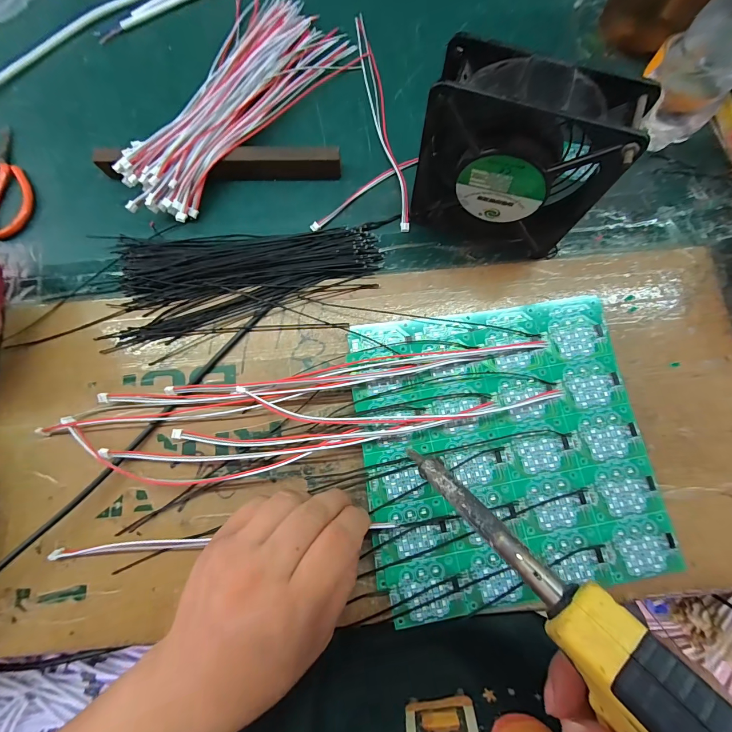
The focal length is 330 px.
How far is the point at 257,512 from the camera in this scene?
19.8cm

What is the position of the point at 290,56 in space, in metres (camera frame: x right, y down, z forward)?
(-0.075, -0.308, 0.333)

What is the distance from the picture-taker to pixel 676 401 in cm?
25.9

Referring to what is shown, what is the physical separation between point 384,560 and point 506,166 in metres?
0.272

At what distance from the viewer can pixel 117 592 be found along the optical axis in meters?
0.239

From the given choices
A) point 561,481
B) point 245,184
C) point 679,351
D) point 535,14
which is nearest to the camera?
point 561,481

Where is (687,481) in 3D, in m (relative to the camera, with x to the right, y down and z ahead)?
(0.240, 0.086, 0.250)

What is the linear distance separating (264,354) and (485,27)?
0.393m

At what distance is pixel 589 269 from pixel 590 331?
6.2 centimetres

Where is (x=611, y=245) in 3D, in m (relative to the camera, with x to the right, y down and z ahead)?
(0.213, -0.105, 0.291)

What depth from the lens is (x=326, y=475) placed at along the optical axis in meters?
0.253

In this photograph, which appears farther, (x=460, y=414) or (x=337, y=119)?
(x=337, y=119)

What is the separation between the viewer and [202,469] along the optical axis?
0.836 ft

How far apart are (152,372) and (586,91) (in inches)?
13.57

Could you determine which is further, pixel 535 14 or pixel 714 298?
pixel 535 14

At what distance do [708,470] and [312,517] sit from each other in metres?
0.291

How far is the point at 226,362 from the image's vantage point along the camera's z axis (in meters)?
0.272

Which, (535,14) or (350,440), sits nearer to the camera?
(350,440)

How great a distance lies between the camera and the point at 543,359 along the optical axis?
256mm

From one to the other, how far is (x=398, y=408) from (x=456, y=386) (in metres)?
0.046

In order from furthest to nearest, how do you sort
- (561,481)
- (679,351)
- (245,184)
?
(245,184) → (679,351) → (561,481)

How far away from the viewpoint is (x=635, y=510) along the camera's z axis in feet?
0.765

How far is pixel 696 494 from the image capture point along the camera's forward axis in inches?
9.76
